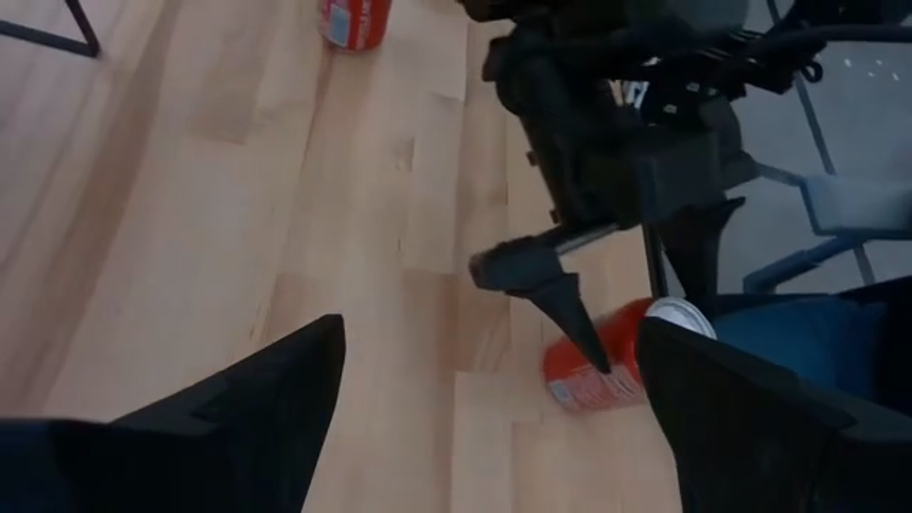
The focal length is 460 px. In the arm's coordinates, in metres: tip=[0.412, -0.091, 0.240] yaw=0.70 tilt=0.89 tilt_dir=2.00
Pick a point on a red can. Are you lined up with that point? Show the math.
Red can: pixel (356, 29)
Spot straight below the gripper: (364, 451)
Offset right in the image ~ -0.049 m
Offset up in the image ~ 0.343 m
Image right, in the arm's axes = (cos(yaw), sin(yaw)) = (cos(0.70), sin(0.70)) = (0.765, 0.644)
Image up, in the arm's axes = (-sin(yaw), cos(yaw)) = (-0.644, 0.765)
Move = offset right * image right + offset up * image up = -0.049 * (0.765, 0.644) + 0.343 * (-0.644, 0.765) = (-0.258, 0.231) m
New position = tip + move = (0.412, -0.091) + (-0.258, 0.231) = (0.154, 0.140) m
Length of the move = sqrt((-0.258)**2 + 0.231**2) = 0.346 m
Lined up (within 0.02 m)? 0.346 >= 0.02, so no
